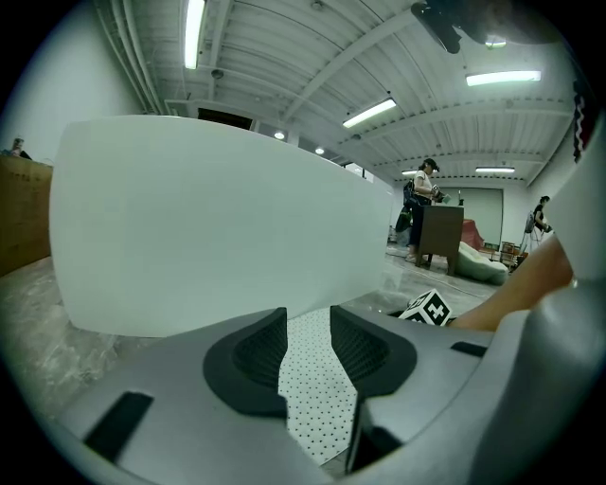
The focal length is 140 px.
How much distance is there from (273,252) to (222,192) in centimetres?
20.0

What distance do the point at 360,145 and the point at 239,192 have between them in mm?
4677

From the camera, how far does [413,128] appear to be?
7.598 feet

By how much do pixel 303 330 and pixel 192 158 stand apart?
55.2 cm

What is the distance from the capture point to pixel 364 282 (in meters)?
0.679

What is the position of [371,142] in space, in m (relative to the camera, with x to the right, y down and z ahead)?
(1.863, -2.785, 3.382)

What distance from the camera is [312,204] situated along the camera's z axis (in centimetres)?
43.7

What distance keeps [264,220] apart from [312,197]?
16.9 cm

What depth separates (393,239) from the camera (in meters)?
5.628

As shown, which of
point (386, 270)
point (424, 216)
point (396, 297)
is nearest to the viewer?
point (396, 297)

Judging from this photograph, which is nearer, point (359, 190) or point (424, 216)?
point (359, 190)

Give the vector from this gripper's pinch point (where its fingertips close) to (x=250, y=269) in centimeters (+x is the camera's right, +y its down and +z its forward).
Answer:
(-15.4, 2.3, 25.1)

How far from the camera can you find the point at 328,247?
500 mm

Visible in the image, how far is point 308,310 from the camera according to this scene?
49.9 centimetres

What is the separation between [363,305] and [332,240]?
13.91 inches

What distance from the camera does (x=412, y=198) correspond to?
1.670m

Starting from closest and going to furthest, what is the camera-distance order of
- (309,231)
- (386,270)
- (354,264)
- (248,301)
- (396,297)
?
(248,301) < (309,231) < (354,264) < (396,297) < (386,270)

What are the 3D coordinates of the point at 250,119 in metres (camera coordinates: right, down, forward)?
(-1.328, -2.912, 2.711)

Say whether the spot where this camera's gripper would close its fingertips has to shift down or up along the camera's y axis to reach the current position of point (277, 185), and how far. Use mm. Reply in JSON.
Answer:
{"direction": "up", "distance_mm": 203}

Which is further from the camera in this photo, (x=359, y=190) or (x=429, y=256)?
(x=429, y=256)

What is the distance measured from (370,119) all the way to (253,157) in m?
3.685

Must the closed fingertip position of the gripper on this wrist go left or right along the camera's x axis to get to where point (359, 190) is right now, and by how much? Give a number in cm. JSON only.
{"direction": "right", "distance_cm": 21.2}

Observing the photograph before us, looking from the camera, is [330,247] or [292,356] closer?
[292,356]

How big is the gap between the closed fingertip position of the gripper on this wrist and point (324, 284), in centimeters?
43.0

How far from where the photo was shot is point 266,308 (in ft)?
1.328

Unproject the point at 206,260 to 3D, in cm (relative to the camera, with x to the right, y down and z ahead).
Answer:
(-23.4, 4.6, 29.8)

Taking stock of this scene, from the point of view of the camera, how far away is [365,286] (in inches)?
27.46
